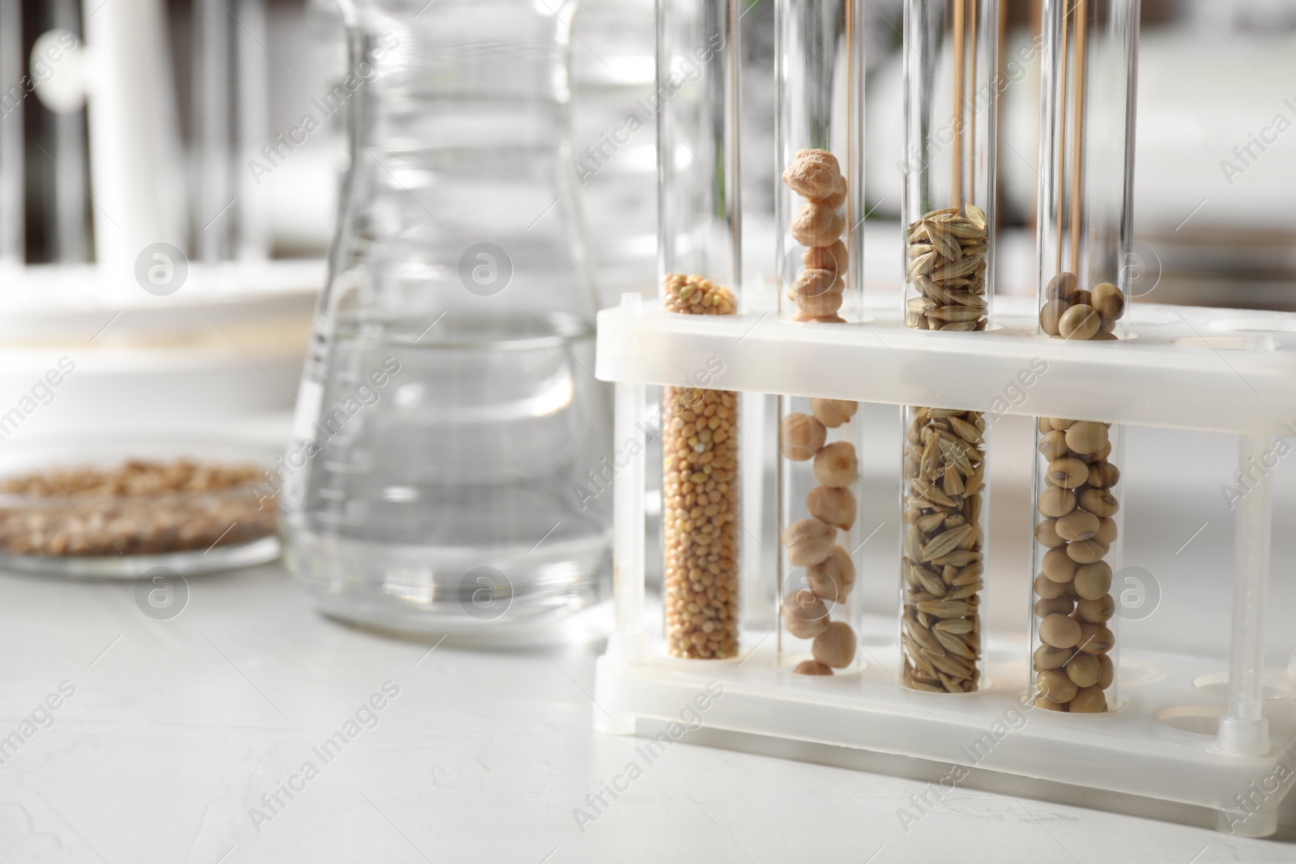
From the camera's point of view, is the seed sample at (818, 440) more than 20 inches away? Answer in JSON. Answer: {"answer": false}
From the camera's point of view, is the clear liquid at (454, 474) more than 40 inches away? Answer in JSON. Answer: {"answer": false}
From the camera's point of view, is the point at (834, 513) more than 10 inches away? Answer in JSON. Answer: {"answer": true}
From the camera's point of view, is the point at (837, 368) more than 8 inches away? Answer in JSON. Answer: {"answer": true}
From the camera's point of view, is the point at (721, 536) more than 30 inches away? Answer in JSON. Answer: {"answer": false}
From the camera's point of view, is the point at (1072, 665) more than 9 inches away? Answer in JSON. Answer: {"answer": true}
